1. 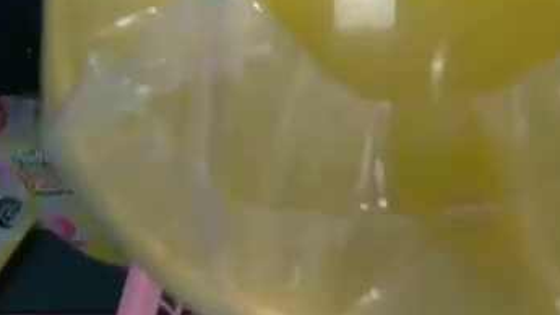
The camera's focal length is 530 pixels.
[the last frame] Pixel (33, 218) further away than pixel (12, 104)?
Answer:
Yes.
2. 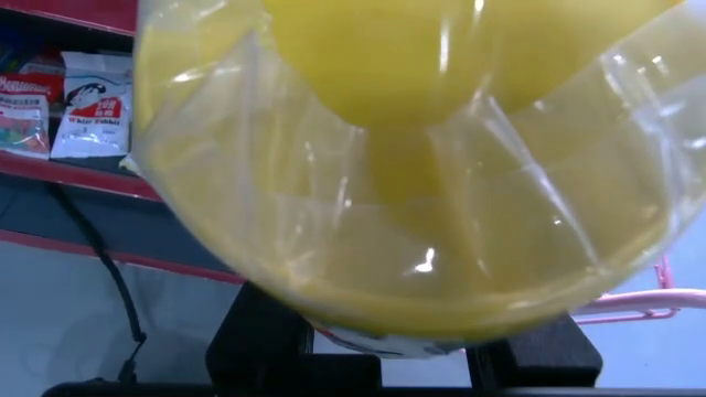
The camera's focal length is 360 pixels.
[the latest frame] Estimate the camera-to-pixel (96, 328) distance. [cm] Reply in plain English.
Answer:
Estimated at 99.8 centimetres.
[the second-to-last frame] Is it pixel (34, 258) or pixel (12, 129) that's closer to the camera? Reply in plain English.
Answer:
Going with pixel (12, 129).
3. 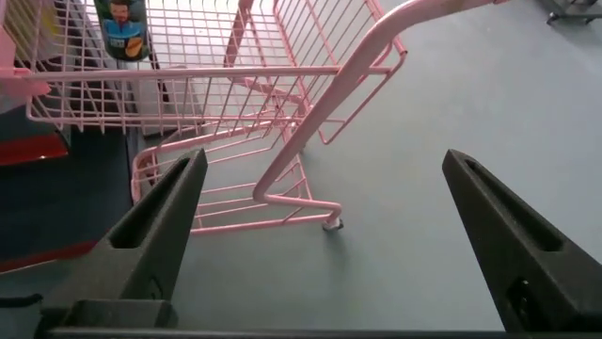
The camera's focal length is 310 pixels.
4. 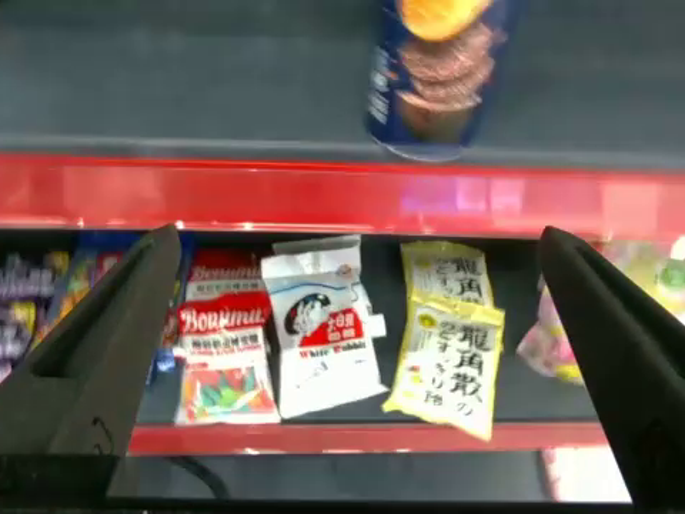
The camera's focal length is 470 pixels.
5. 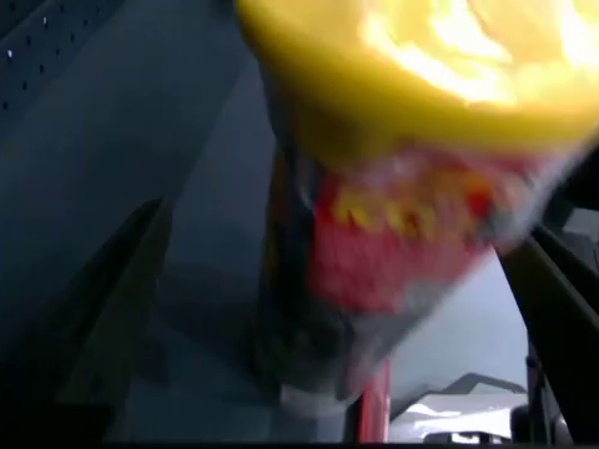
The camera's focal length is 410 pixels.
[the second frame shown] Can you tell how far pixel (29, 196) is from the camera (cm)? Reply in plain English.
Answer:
104.6 centimetres or so.
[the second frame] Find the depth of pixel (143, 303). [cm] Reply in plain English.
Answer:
About 103.3 centimetres.
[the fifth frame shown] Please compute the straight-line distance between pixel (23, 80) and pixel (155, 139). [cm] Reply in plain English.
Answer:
The distance is about 12.1 centimetres.
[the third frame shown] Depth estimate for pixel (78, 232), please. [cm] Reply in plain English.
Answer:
About 83.2 centimetres from the camera.
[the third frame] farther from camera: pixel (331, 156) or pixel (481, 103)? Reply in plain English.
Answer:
Pixel (481, 103), it's more distant.
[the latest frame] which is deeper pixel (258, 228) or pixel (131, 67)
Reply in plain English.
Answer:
Looks like pixel (131, 67).
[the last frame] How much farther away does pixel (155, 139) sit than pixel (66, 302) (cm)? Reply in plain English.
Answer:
Close to 24.4 centimetres.
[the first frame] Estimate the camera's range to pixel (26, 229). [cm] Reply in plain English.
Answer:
Estimated at 64.2 centimetres.
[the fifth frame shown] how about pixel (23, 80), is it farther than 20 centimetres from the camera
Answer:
Yes.
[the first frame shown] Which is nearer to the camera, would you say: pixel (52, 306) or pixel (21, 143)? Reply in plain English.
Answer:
Pixel (21, 143) is closest.
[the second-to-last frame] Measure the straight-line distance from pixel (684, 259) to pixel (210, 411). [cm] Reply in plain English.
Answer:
Straight line: 57.9 centimetres.
